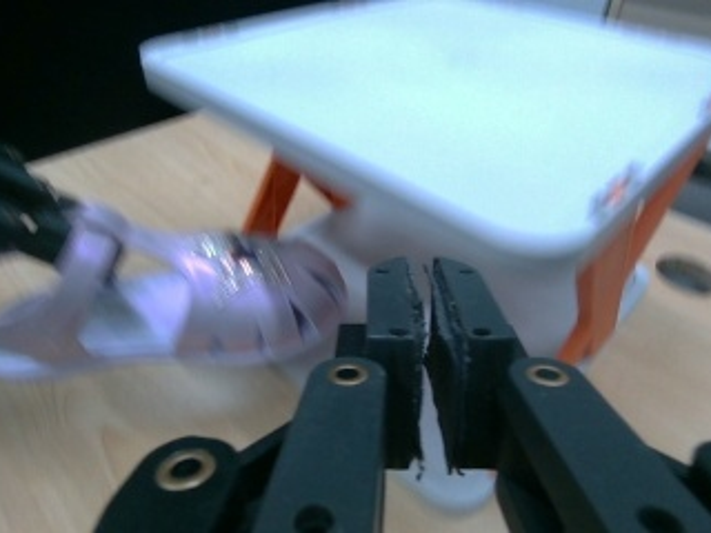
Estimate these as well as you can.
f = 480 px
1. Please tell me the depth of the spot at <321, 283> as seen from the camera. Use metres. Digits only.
0.237
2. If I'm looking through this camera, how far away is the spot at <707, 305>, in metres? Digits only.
0.352
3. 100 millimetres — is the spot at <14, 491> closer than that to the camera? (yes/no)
no
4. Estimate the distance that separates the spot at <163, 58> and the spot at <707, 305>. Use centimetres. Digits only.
40.3
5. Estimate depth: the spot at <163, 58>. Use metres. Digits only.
0.248
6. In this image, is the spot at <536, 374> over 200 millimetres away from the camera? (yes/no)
no
